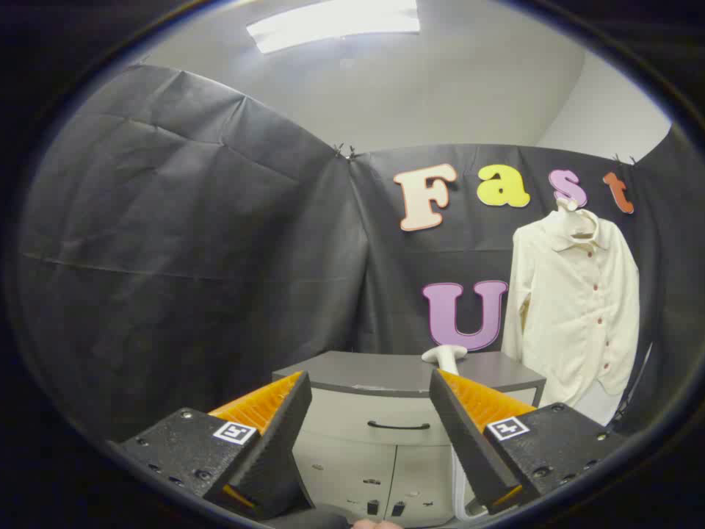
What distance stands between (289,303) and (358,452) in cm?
46.8

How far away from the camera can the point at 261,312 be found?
569mm

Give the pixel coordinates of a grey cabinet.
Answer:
[369, 375]

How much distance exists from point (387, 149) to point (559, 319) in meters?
1.11

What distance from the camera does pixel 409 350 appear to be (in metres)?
0.84

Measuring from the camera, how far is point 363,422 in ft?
1.11

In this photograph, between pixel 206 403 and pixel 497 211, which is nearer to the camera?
pixel 206 403

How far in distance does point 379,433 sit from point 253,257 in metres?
0.53

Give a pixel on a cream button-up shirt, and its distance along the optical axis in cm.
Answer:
[579,308], 36.6 cm

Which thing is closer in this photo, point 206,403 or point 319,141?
point 206,403

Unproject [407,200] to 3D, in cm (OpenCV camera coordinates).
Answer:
(22.4, -31.1, 95.9)

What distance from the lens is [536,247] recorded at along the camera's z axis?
464 mm

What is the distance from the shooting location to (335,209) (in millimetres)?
911

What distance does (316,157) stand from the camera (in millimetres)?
851

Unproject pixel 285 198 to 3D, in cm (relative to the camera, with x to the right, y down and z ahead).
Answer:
(-20.3, -22.5, 67.8)

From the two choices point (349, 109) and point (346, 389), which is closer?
point (346, 389)

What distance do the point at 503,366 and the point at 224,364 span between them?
1.979ft

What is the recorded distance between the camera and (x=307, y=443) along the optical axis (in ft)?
1.15

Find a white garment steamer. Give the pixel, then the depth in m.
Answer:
(444, 357), 0.427 m

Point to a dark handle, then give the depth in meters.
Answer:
(399, 425), 0.319 meters

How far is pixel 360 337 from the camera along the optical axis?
848 mm
